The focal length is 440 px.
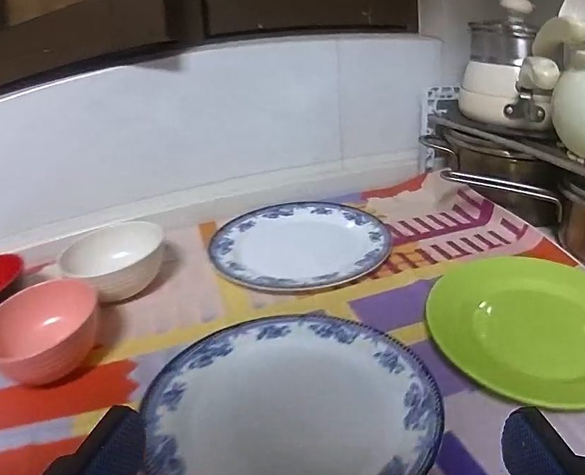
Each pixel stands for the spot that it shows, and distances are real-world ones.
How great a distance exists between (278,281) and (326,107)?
29.2cm

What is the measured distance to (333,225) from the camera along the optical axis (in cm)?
57.3

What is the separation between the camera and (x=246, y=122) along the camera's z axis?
586 millimetres

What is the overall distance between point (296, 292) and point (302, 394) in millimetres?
145

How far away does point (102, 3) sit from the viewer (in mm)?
442

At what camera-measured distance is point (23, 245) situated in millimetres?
532

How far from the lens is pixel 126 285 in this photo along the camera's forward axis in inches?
17.10

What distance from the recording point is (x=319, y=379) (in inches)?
12.92

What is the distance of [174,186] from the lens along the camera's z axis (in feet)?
1.93

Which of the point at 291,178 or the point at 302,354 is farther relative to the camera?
the point at 291,178

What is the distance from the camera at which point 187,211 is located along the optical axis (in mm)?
591

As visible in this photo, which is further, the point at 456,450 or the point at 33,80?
the point at 33,80

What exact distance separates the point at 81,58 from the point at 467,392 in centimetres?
55.2

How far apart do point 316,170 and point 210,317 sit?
1.011 ft

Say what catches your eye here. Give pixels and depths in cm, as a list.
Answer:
- green plate (539, 325): 35.5 cm
- pink bowl (39, 329): 38.8 cm
- white bowl (114, 248): 51.6 cm

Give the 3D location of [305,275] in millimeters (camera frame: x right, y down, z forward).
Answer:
(14, 41, 469)

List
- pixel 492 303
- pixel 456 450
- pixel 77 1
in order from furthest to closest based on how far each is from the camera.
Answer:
pixel 77 1
pixel 492 303
pixel 456 450

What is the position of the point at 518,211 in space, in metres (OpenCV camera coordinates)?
(0.301, -0.040, 0.534)
